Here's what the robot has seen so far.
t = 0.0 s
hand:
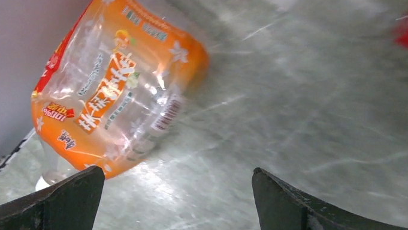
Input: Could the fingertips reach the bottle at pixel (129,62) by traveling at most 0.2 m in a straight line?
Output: yes
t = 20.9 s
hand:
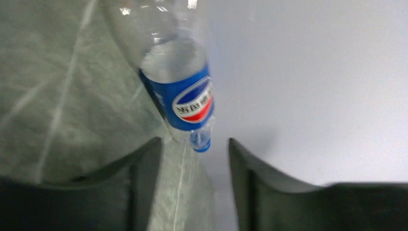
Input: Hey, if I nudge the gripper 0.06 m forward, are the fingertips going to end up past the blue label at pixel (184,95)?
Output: yes
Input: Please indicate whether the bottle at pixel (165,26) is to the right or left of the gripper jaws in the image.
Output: left
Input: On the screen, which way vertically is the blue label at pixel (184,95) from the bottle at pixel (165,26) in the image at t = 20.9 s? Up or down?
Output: down
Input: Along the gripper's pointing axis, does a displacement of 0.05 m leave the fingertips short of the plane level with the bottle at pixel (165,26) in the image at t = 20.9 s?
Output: yes
